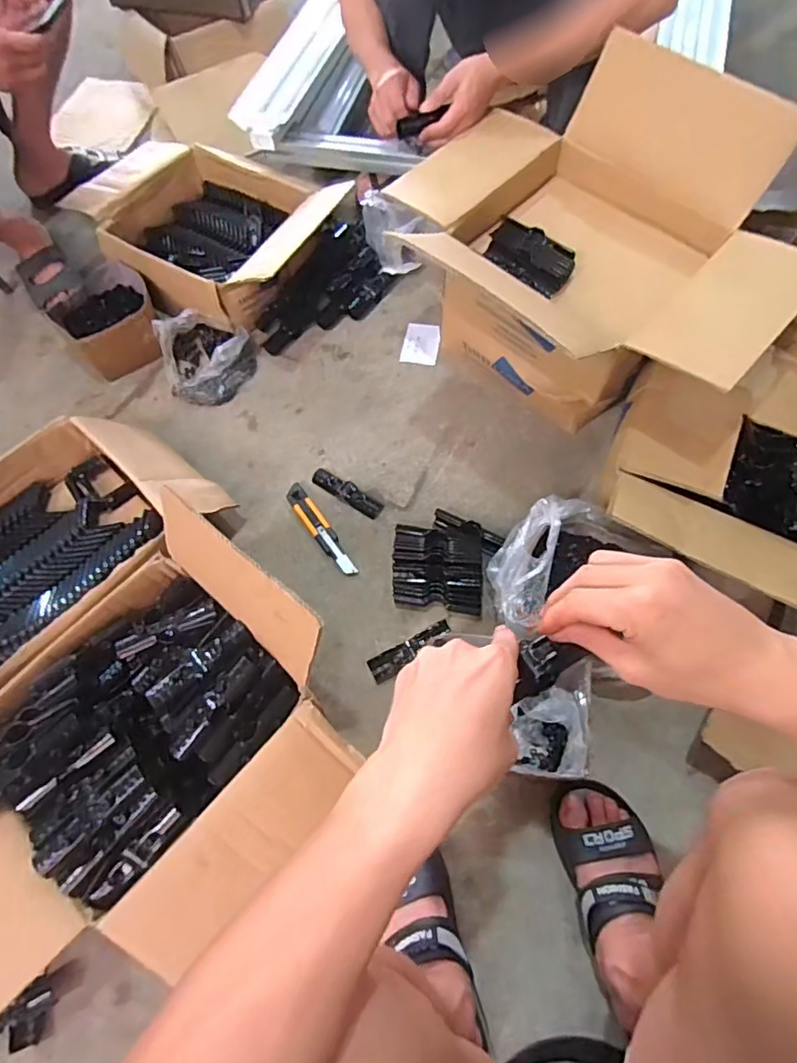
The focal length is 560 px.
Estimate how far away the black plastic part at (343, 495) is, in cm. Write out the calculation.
Edges: (314, 472), (381, 512)
True size across the line of sight ≈ 12.9 cm
Size in pixels = sqrt((381 - 314)^2 + (512 - 472)^2) = 78 px
Depth = focal length * true size / size in pixels = 560 * 12.9 / 78 = 92.6 cm
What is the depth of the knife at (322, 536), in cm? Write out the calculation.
Edges: (290, 489), (354, 576)
True size across the line of sight ≈ 17.4 cm
Size in pixels = sqrt((354 - 290)^2 + (576 - 489)^2) = 108 px
Depth = focal length * true size / size in pixels = 560 * 17.4 / 108 = 90.2 cm
